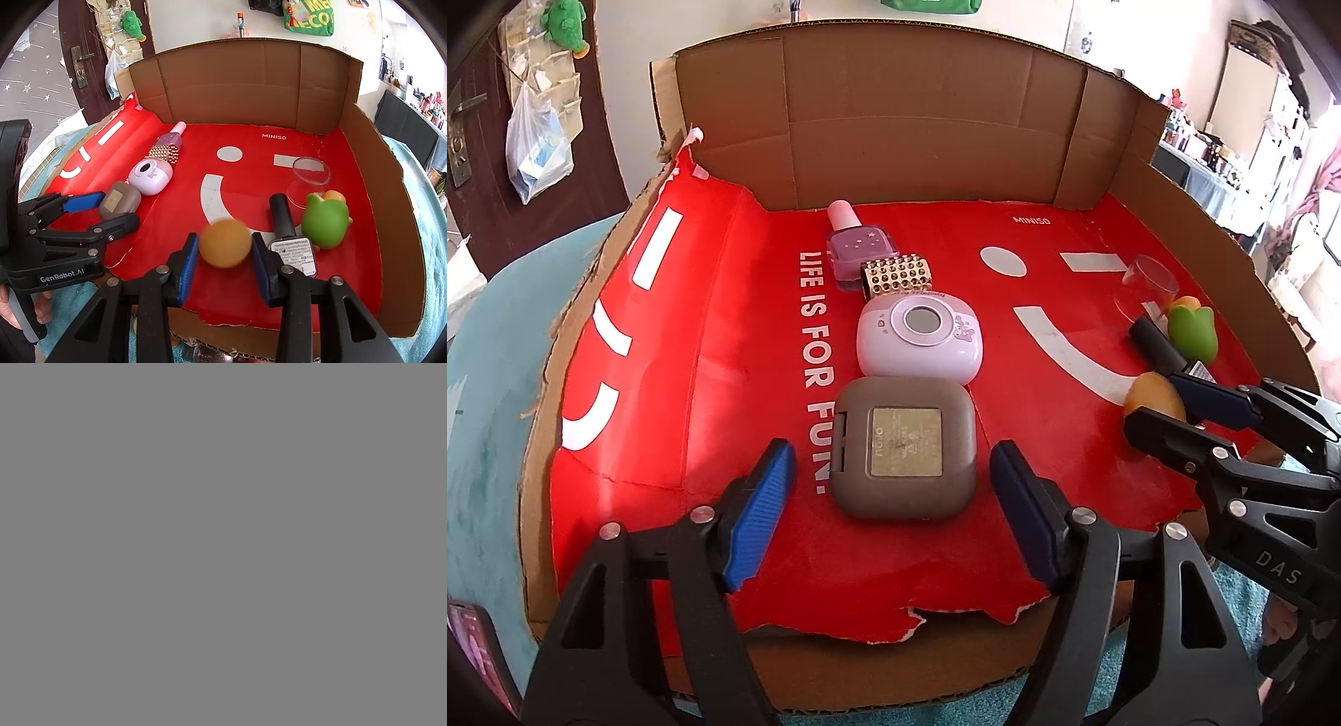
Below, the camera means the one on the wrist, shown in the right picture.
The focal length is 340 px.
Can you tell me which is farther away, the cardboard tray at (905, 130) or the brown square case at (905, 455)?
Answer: The cardboard tray
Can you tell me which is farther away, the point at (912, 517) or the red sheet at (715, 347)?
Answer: The red sheet at (715, 347)
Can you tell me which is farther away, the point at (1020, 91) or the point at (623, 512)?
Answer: The point at (1020, 91)
